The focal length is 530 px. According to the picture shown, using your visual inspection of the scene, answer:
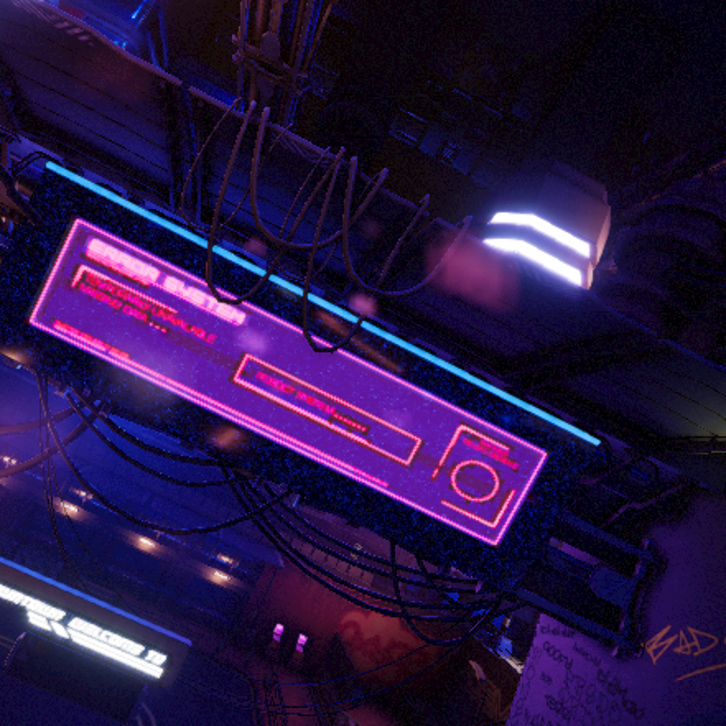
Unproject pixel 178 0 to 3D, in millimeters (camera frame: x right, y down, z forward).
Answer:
(-21949, -43052, 57517)

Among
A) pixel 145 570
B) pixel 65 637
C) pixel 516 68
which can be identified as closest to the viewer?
pixel 65 637

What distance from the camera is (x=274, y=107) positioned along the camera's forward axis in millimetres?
22316

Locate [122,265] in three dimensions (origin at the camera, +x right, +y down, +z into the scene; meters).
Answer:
(-5.36, -2.17, 11.11)

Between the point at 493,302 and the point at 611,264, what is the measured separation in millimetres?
46386

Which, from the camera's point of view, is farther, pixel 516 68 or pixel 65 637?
pixel 516 68

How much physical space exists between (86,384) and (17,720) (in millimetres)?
13963

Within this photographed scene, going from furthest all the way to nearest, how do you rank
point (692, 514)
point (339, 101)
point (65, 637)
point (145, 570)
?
point (339, 101)
point (145, 570)
point (692, 514)
point (65, 637)

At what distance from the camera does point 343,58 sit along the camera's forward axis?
210ft

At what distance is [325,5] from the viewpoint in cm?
1734

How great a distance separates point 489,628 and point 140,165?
122ft

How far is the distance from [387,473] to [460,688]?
28.6 metres

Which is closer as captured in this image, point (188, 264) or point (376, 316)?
point (188, 264)

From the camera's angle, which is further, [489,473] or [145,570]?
[145,570]

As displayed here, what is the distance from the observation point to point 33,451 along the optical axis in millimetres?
27295

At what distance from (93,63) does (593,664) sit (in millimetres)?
18435

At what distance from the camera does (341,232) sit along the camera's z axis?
7526 mm

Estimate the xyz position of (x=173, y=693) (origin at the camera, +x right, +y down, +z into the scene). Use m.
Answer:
(-8.56, 14.66, 24.08)

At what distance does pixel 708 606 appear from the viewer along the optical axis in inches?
532

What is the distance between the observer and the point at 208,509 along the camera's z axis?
3331 centimetres

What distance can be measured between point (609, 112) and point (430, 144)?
21.3 m

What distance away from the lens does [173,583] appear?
108 feet

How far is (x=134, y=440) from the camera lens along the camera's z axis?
39.6 ft
